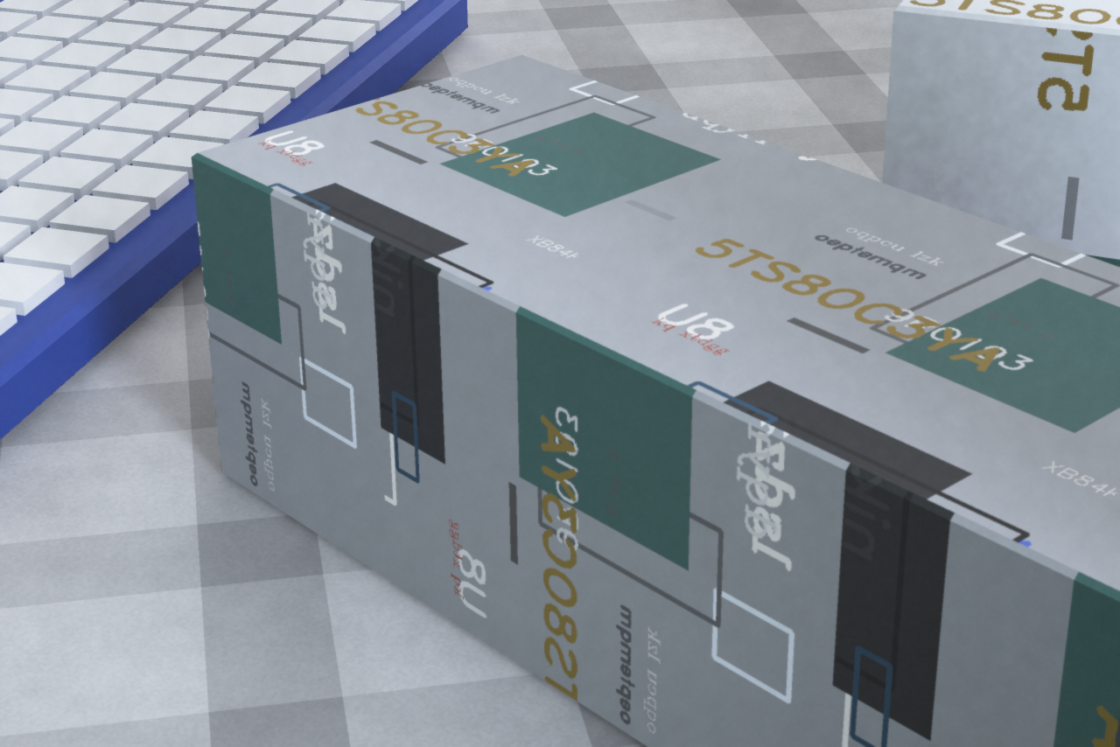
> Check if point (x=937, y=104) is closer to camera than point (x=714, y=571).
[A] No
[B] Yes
[A] No
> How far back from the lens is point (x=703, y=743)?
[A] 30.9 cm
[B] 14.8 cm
[A] 30.9 cm
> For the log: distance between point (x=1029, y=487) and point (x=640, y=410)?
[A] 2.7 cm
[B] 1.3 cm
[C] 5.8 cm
[C] 5.8 cm
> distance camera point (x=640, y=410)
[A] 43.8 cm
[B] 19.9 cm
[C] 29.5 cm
[C] 29.5 cm
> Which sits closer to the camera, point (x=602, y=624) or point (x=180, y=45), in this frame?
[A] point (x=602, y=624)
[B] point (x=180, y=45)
[A] point (x=602, y=624)
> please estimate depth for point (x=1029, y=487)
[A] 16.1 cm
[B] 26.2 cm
[B] 26.2 cm
